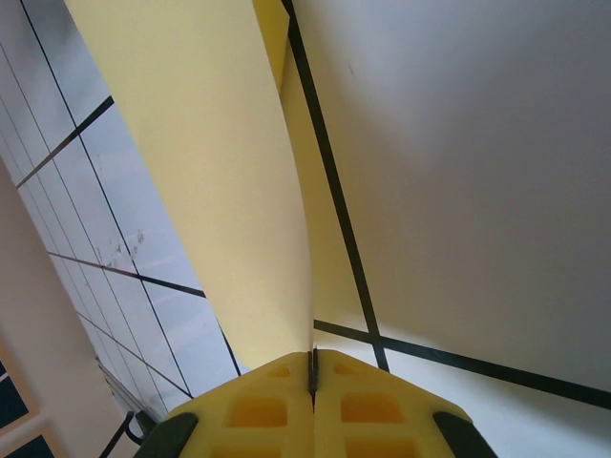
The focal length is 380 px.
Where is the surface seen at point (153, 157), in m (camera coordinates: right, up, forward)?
(-0.061, 0.030, 0.152)

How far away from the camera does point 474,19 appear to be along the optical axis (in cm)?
6.1

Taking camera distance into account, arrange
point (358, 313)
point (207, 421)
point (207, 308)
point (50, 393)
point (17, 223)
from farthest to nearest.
point (50, 393) > point (17, 223) > point (207, 308) > point (358, 313) > point (207, 421)

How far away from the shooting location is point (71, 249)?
1.351ft

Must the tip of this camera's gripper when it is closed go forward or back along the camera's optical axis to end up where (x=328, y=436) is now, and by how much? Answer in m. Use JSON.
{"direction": "back", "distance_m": 0.036}

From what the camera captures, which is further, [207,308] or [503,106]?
[207,308]

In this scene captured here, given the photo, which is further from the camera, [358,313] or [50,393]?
[50,393]

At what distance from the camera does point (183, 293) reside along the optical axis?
0.207 meters

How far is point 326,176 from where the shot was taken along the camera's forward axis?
3.84 inches

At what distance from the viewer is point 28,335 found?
22.43 inches

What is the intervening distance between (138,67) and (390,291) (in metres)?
0.111

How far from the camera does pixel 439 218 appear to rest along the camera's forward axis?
0.259 ft

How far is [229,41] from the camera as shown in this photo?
0.296 feet

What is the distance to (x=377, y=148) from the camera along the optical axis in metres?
0.083

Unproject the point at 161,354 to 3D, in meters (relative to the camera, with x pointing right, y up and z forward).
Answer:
(-0.113, -0.096, 0.296)

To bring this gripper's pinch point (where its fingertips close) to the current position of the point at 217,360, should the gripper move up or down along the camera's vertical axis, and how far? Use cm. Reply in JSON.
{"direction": "down", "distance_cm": 3.7}

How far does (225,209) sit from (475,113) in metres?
0.083

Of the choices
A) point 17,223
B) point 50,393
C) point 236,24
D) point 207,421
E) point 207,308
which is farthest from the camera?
point 50,393

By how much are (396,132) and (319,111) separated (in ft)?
0.071

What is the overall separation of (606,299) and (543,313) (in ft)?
0.035

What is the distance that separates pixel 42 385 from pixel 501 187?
73.2 centimetres

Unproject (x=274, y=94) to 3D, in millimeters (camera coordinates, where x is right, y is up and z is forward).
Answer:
(-7, 32, 88)

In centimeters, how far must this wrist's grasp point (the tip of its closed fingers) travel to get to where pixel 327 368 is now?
1.5

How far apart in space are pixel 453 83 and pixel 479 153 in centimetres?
1.3

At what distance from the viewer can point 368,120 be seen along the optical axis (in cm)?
8.2

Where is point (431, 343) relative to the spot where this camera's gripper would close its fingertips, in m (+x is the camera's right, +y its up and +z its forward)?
(0.030, 0.007, 0.001)
